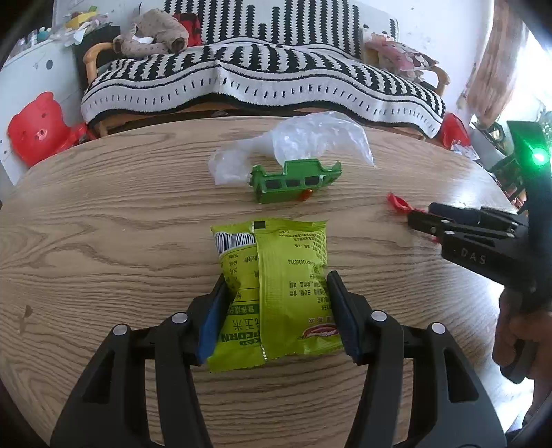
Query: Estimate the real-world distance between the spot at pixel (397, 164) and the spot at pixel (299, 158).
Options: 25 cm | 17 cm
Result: 17 cm
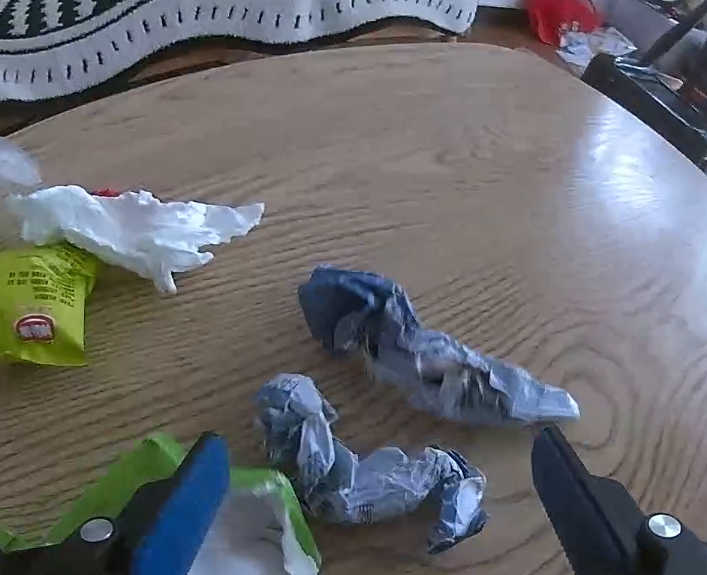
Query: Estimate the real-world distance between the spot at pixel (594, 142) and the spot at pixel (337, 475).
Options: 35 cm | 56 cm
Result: 35 cm
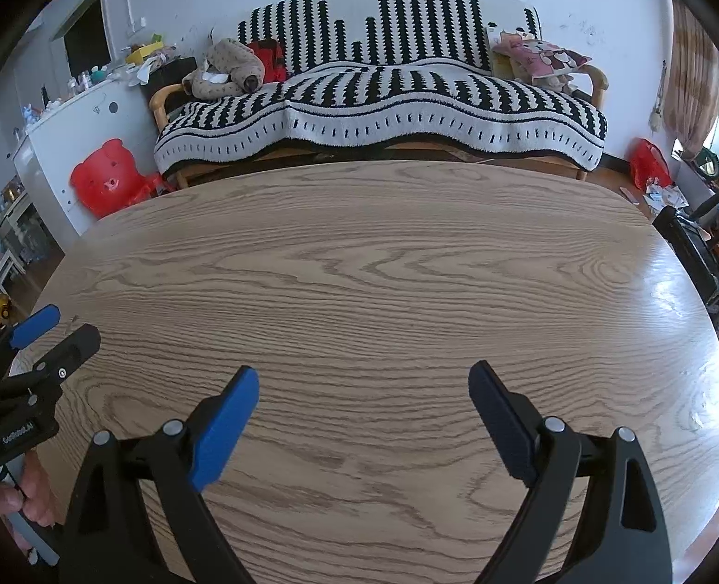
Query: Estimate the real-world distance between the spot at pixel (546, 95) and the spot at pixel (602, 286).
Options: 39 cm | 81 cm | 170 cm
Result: 81 cm
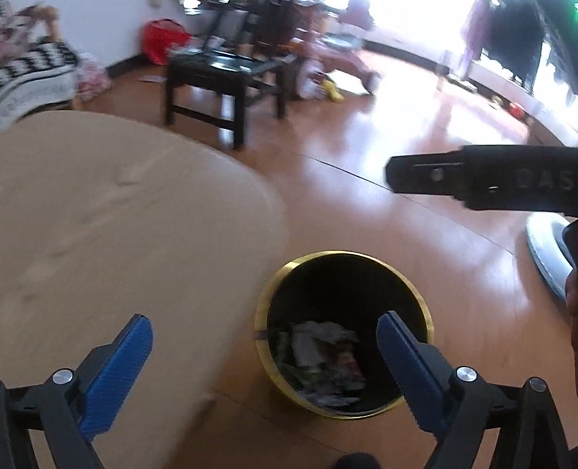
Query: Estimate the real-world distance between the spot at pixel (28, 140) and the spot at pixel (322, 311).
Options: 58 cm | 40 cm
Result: 58 cm
